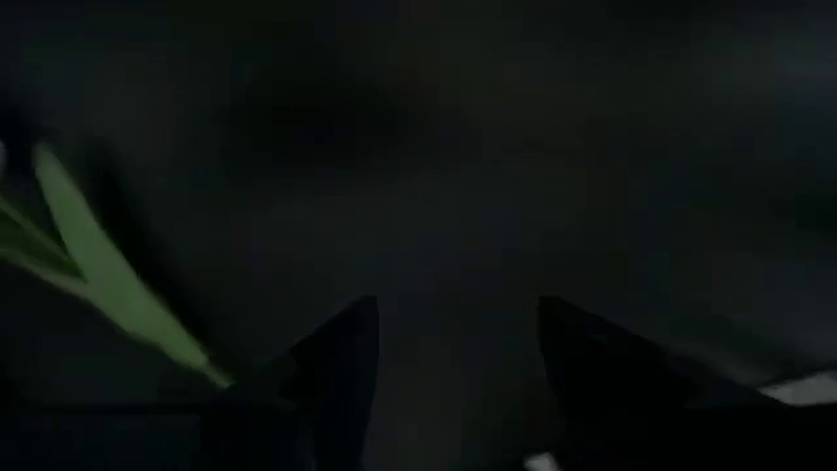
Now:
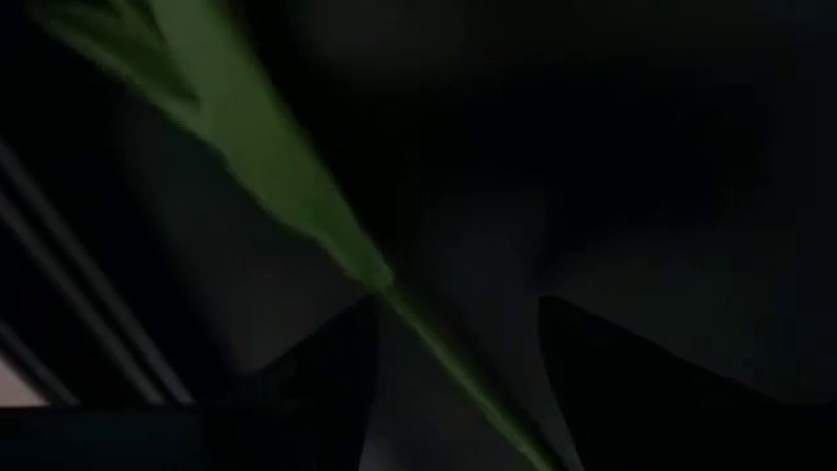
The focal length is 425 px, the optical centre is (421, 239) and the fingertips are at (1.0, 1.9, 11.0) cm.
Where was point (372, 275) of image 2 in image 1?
[195, 359]
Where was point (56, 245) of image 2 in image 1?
out of view
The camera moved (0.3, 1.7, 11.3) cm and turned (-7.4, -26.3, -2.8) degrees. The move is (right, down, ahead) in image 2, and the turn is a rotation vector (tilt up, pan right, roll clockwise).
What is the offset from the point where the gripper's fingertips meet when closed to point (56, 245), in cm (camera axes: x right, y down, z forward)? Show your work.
Same point in image 1: out of view, so can't triangulate
Estimated depth ≈ 12.8 cm
Right of the camera = (x - centre x) · depth / focal length = (56 - 421) · 12.8 / 425 = -11.0 cm
Down from the camera = (y - centre y) · depth / focal length = (245 - 239) · 12.8 / 425 = 0.2 cm
From the fingertips = (right, down, depth) - fingertips = (-11.0, 0.2, 12.8) - (1.0, 1.9, 11.0) = (-12.0, -1.7, 1.8) cm
Between the fingers? no
